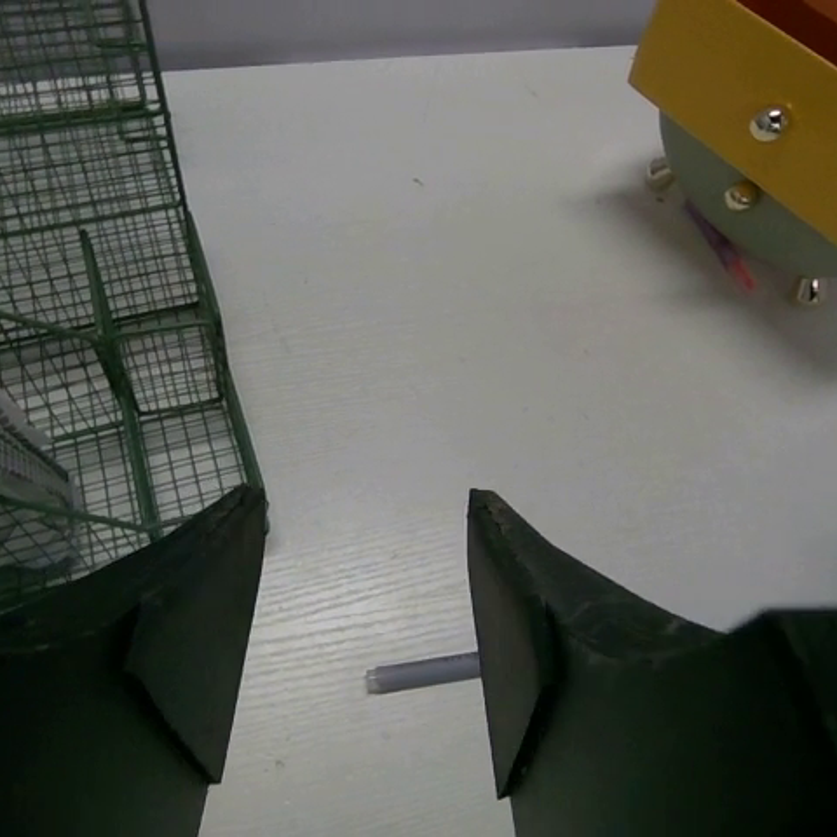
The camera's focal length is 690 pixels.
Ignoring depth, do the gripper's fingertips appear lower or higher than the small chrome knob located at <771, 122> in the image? Lower.
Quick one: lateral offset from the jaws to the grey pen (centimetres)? Right 4.2 cm.
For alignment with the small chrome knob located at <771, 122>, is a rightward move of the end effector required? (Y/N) Y.
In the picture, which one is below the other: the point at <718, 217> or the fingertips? The fingertips.
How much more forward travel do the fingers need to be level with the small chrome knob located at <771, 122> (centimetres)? ~31.6 cm.
